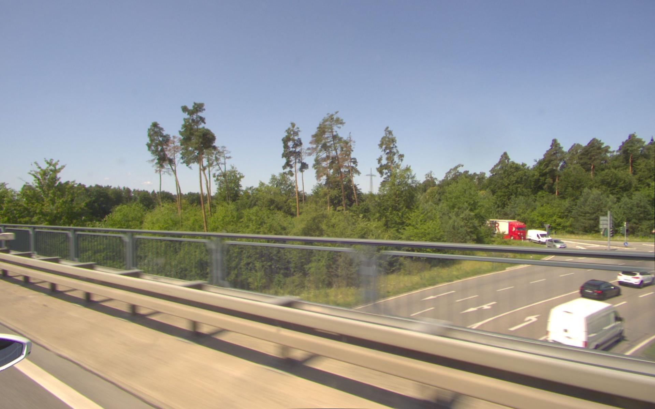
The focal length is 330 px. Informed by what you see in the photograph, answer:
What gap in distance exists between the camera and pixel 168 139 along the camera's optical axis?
58.4 metres

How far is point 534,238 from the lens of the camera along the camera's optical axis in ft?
220

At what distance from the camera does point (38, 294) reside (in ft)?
19.1

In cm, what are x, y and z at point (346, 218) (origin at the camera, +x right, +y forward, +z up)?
(290, 5108, -117)

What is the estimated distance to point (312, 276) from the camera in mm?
40140

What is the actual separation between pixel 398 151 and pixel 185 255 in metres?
66.0

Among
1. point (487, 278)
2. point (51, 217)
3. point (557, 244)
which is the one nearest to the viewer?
point (51, 217)

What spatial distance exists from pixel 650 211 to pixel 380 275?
76402 mm

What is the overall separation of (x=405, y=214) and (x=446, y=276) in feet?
68.4

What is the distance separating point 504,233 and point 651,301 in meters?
38.7

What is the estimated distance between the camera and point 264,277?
34.5 meters

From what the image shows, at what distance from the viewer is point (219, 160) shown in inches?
2757

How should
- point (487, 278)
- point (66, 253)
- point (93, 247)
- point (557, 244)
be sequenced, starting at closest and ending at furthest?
point (93, 247), point (66, 253), point (487, 278), point (557, 244)

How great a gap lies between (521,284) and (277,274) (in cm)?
2635

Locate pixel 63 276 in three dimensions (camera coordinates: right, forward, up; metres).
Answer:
(-3.83, 4.86, -0.92)

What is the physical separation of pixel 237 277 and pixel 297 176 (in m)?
27.3

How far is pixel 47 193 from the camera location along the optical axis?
26.7 meters

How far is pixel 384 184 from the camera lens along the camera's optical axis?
209 ft

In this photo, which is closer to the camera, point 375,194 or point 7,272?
point 7,272

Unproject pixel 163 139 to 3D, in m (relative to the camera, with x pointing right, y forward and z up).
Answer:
(-29.14, 59.44, 12.20)

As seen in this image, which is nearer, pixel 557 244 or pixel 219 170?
pixel 557 244

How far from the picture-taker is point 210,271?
5.00 m

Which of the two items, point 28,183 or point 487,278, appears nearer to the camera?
point 28,183
